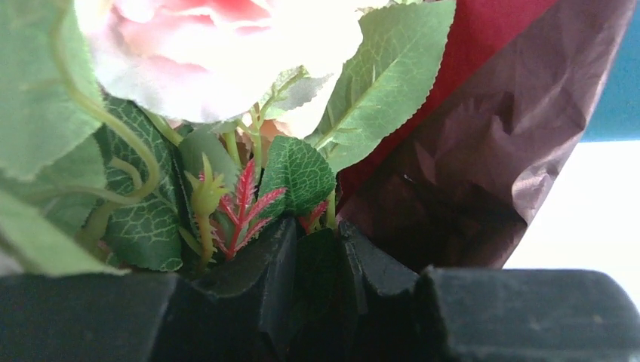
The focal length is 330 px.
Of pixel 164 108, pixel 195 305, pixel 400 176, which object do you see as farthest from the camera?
pixel 400 176

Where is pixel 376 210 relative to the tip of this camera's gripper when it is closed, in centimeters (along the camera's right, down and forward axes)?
(2.9, -0.5, 0.7)

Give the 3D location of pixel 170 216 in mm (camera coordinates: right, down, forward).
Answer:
(-48, 11, 105)

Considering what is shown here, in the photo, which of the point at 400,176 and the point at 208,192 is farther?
the point at 400,176

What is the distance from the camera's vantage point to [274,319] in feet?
0.26

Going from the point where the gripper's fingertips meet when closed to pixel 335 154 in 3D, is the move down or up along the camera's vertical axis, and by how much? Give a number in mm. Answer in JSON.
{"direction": "up", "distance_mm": 30}

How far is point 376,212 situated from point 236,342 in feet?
0.36

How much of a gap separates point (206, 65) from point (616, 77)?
177 millimetres

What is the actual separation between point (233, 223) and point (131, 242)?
0.03 meters

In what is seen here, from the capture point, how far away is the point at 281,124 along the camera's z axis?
0.13 m

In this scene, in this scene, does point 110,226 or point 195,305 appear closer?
point 195,305

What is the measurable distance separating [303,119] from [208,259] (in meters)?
0.06

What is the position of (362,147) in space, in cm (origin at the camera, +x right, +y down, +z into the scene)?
(1.8, -1.5, 13.7)

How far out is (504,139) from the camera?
121mm

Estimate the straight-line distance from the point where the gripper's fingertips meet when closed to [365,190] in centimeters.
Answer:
3.0

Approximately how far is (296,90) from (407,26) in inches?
1.81

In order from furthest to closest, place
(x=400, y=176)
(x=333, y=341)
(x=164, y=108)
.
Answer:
(x=400, y=176)
(x=333, y=341)
(x=164, y=108)

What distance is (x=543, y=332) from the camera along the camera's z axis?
0.03m

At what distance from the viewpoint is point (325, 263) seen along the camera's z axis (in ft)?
0.42

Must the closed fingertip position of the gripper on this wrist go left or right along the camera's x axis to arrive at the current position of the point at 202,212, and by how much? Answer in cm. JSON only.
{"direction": "left", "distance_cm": 3.7}

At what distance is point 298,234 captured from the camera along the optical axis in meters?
0.13

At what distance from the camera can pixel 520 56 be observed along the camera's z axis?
118 millimetres

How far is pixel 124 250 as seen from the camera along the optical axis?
97 mm

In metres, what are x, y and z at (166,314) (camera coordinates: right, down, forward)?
(-0.016, 0.013, 0.033)

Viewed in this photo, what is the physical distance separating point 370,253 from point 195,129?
0.228ft

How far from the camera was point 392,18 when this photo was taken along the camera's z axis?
118 mm

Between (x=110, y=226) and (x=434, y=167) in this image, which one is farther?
(x=434, y=167)
